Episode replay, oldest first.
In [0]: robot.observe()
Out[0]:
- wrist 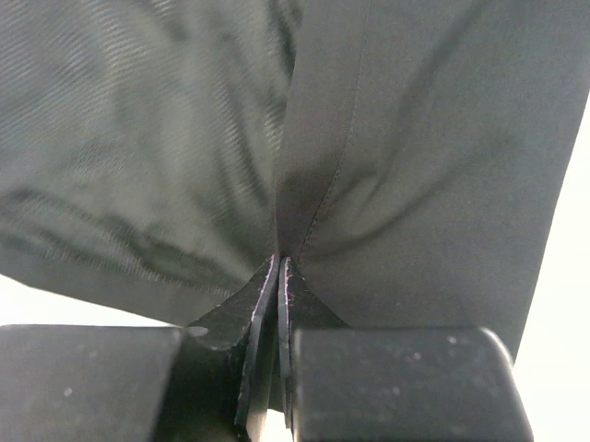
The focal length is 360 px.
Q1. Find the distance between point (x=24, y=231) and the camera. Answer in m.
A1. 0.213 m.

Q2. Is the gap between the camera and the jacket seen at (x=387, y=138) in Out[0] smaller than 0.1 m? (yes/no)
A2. No.

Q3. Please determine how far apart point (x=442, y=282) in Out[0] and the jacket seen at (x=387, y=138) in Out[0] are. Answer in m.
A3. 0.080 m.

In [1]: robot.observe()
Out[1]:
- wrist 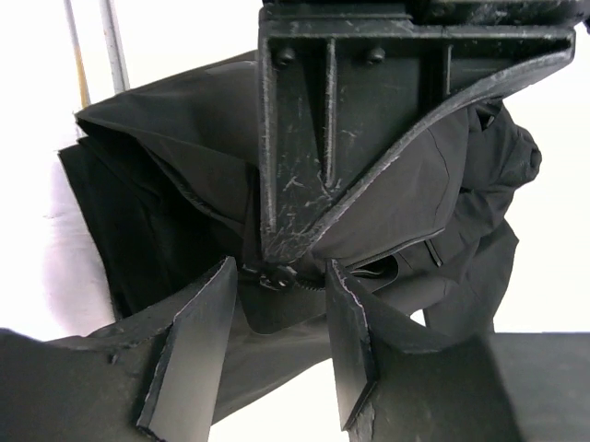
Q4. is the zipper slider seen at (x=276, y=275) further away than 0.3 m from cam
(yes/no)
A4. No.

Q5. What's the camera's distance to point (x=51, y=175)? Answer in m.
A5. 0.248 m.

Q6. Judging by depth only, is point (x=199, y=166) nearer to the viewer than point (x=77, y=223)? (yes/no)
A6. Yes.

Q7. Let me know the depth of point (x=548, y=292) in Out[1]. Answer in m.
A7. 0.697 m.

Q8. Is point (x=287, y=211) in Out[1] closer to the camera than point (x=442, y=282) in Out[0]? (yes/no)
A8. Yes.

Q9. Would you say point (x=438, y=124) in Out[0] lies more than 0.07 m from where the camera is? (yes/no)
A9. Yes.

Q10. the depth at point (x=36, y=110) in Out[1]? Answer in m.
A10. 0.249 m.

